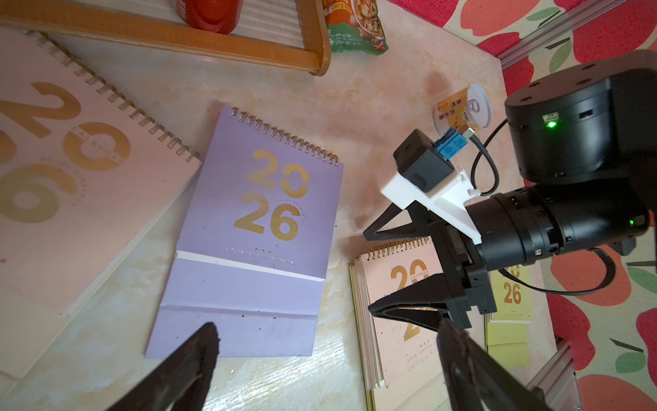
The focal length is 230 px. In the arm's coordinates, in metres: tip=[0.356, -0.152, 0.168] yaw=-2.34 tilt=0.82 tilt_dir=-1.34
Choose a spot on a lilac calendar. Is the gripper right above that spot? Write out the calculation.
Lilac calendar: at (247, 276)
Spot straight below the gripper: (246, 284)
Error right in the picture ≈ 0.000 m
Error up in the picture ≈ 0.007 m
Picture right, in the arm's axes = (cos(yaw), sin(yaw)) = (cos(-2.34), sin(-2.34)) = (-0.696, -0.718)
Picture up, in the arm's axes = (-sin(yaw), cos(yaw)) = (0.718, -0.696)
Move = error right × picture right + error up × picture up = 0.000 × (-0.696, -0.718) + 0.007 × (0.718, -0.696) = (0.005, -0.005) m
Target = tip + move = (0.356, -0.152) + (0.005, -0.005) = (0.361, -0.157) m
Distance to move = √(0.005² + (-0.005)²) = 0.007 m
Lined up (within 0.02 m)? 0.007 < 0.02, so yes
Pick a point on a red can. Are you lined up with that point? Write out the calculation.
Red can: at (206, 14)
Spot straight below the gripper: (246, 284)
Error right in the picture ≈ -0.057 m
Error up in the picture ≈ 0.229 m
Picture right, in the arm's axes = (cos(yaw), sin(yaw)) = (cos(-2.34), sin(-2.34)) = (-0.696, -0.718)
Picture up, in the arm's axes = (-sin(yaw), cos(yaw)) = (0.718, -0.696)
Move = error right × picture right + error up × picture up = -0.057 × (-0.696, -0.718) + 0.229 × (0.718, -0.696) = (0.204, -0.118) m
Target = tip + move = (0.356, -0.152) + (0.204, -0.118) = (0.560, -0.270) m
Distance to move = √(0.204² + (-0.118)²) = 0.236 m
Lined up (within 0.02 m)? 0.236 ≥ 0.02, so no
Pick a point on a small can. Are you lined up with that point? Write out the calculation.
Small can: at (462, 112)
Spot straight below the gripper: (246, 284)
Error right in the picture ≈ 0.326 m
Error up in the picture ≈ 0.242 m
Picture right, in the arm's axes = (cos(yaw), sin(yaw)) = (cos(-2.34), sin(-2.34)) = (-0.696, -0.718)
Picture up, in the arm's axes = (-sin(yaw), cos(yaw)) = (0.718, -0.696)
Move = error right × picture right + error up × picture up = 0.326 × (-0.696, -0.718) + 0.242 × (0.718, -0.696) = (-0.053, -0.402) m
Target = tip + move = (0.356, -0.152) + (-0.053, -0.402) = (0.303, -0.554) m
Distance to move = √((-0.053)² + (-0.402)²) = 0.405 m
Lined up (within 0.02 m)? 0.405 ≥ 0.02, so no
